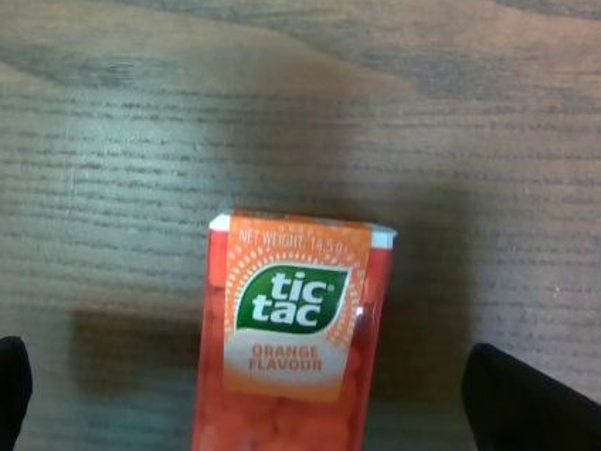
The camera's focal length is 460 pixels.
Is the orange candy box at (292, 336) right of the gripper or left of it?
A. left
B. right
B
